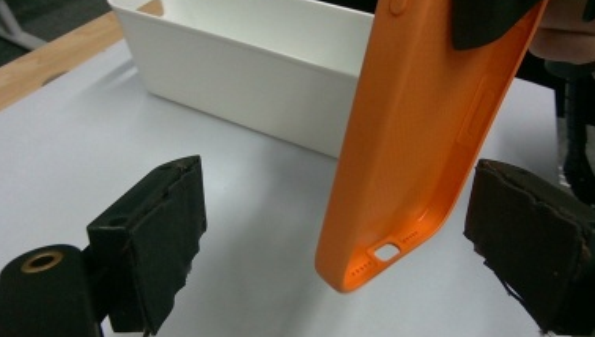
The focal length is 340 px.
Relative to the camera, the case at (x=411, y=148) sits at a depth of 113 mm.
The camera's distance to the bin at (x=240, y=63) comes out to 267 mm.
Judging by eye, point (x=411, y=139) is 108 mm from the camera.
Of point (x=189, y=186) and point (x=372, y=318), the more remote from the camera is point (x=372, y=318).
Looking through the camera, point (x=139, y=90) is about 355 mm away.
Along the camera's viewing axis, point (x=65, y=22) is 1642 mm out.
